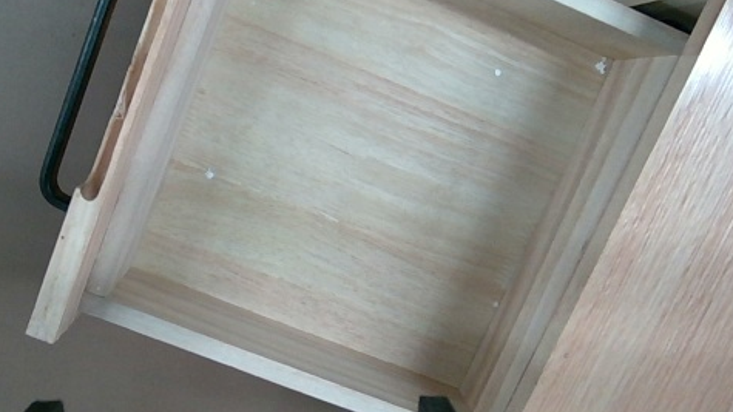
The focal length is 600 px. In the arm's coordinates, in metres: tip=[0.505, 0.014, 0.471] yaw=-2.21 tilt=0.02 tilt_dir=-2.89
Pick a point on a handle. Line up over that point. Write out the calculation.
Handle: at (85, 79)
Spot straight below the gripper: (255, 193)
Gap right in the image ≈ -0.102 m
Gap up in the image ≈ 0.081 m
Image right, in the arm's axes = (cos(yaw), sin(yaw)) = (cos(-2.21), sin(-2.21)) = (-0.597, -0.803)
Image up, in the arm's axes = (-sin(yaw), cos(yaw)) = (0.803, -0.597)
Move = gap right × image right + gap up × image up = -0.102 × (-0.597, -0.803) + 0.081 × (0.803, -0.597) = (0.126, 0.034) m
Goal = tip + move = (0.505, 0.014) + (0.126, 0.034) = (0.631, 0.048) m
Length of the move = √(0.126² + 0.034²) = 0.131 m
Lined up before the move (within 0.02 m)? 0.131 ≥ 0.02, so no
